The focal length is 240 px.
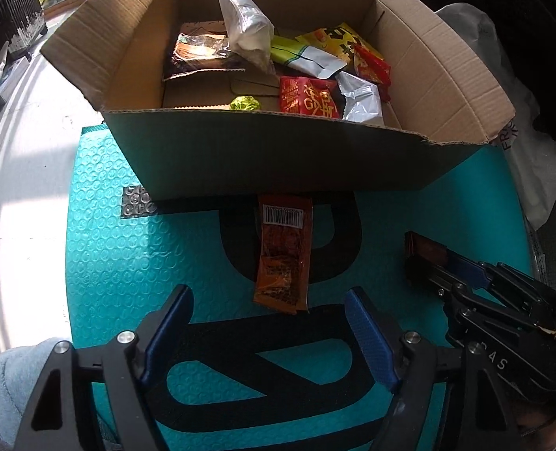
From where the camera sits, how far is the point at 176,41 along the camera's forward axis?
0.519 ft

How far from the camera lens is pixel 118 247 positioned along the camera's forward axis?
132 mm

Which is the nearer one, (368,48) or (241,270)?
(241,270)

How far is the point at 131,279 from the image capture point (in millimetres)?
129

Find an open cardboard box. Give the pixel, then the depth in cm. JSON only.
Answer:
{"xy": [268, 154], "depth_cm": 10.7}

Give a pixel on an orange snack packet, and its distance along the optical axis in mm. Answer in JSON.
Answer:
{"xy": [284, 257], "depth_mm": 146}

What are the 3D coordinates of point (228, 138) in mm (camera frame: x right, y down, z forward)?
(-20, -34, 90)

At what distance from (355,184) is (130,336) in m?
0.157

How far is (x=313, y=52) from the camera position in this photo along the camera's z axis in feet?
0.623

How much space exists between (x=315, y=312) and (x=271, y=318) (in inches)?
1.14

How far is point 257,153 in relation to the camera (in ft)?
0.341

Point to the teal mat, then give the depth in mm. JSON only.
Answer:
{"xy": [110, 241], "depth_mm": 132}

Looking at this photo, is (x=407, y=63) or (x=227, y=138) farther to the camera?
(x=407, y=63)

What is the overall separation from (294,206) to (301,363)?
10.4 cm

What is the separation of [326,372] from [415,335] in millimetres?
90

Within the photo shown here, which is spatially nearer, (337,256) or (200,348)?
(200,348)

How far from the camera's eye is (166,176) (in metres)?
0.115

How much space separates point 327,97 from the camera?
173mm

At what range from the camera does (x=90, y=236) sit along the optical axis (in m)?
0.130

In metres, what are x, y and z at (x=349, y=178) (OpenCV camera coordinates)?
(0.045, -0.030, 0.147)

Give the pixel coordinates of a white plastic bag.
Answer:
(524, 162)
